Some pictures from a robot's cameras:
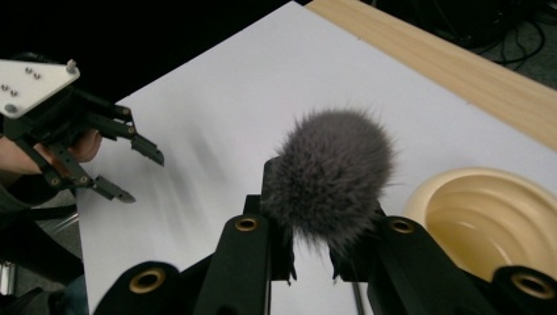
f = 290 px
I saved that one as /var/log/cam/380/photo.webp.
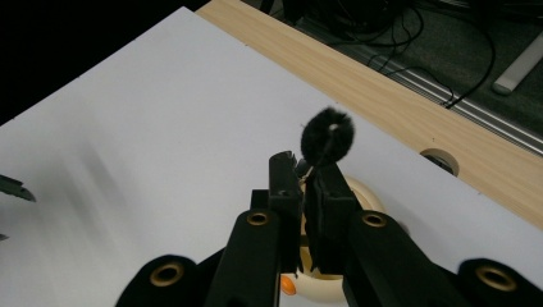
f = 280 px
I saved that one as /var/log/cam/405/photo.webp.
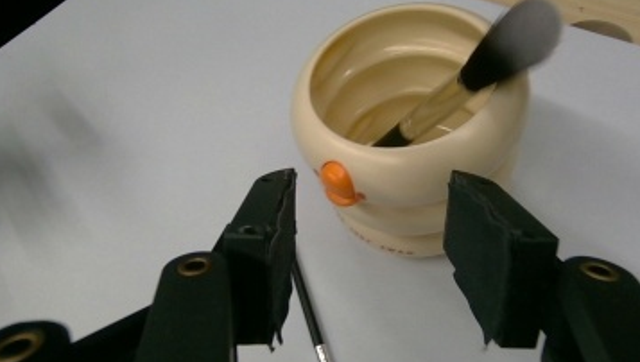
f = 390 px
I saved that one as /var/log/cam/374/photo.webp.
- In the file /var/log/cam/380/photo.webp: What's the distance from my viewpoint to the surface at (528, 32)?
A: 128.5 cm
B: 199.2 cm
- A
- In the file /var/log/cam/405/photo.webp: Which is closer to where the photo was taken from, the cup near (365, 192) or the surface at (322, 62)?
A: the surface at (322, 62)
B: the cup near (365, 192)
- B
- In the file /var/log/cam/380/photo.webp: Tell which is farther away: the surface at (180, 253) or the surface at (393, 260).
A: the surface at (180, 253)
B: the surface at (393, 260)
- A
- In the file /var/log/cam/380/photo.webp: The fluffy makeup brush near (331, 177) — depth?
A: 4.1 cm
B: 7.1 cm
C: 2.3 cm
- B
